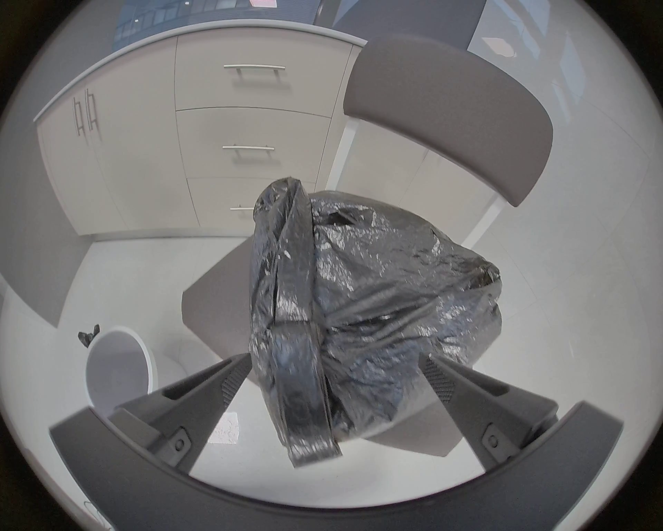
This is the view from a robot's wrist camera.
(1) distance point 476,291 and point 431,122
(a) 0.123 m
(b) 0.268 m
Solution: (b) 0.268 m
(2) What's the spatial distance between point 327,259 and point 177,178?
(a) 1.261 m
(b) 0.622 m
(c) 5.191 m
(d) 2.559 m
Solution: (b) 0.622 m
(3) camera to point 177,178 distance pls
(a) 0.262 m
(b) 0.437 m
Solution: (b) 0.437 m
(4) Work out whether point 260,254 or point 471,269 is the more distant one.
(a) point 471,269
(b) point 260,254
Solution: (a) point 471,269
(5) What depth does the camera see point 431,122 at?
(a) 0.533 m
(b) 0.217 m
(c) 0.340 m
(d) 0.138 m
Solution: (b) 0.217 m
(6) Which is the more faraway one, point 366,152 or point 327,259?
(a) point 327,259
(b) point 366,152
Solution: (b) point 366,152
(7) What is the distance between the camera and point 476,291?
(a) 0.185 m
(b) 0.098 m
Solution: (a) 0.185 m
